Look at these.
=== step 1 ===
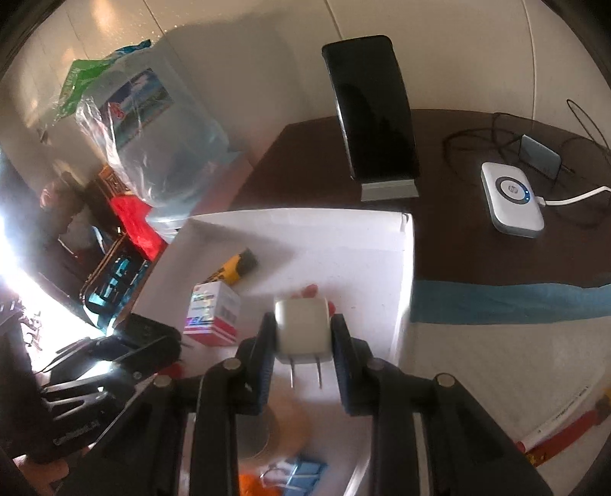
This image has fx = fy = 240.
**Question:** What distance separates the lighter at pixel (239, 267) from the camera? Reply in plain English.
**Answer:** Roughly 22.2 cm.

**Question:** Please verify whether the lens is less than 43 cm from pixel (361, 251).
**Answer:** yep

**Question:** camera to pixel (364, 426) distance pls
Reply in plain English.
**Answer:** The camera is 11.7 cm from pixel (364, 426).

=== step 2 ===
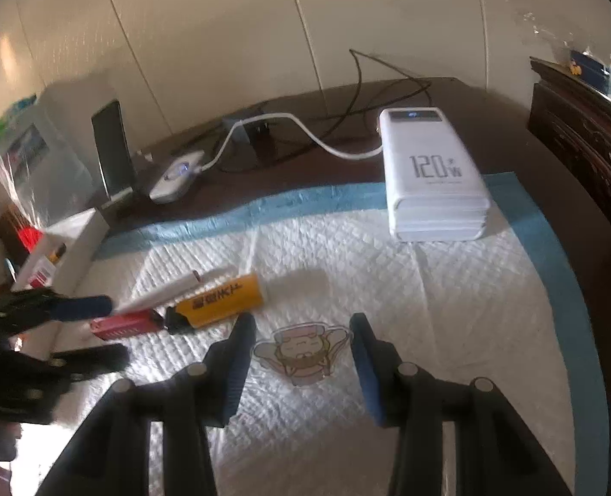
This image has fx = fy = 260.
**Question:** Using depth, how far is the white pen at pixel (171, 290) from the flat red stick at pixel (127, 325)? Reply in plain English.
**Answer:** My estimate is 4.9 cm.

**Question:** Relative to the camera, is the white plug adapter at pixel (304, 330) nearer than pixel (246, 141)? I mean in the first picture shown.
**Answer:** yep

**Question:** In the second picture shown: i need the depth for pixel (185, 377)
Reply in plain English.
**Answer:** 7.0 cm from the camera.

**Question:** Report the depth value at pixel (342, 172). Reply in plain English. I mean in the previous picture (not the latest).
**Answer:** Its depth is about 27.9 cm.

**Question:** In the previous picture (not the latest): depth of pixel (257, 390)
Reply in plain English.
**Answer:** Looks like 6.8 cm.

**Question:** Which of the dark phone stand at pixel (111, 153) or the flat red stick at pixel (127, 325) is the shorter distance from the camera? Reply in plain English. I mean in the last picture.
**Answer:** The flat red stick is closer.

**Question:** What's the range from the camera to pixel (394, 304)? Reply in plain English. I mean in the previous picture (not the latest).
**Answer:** Roughly 16.1 cm.

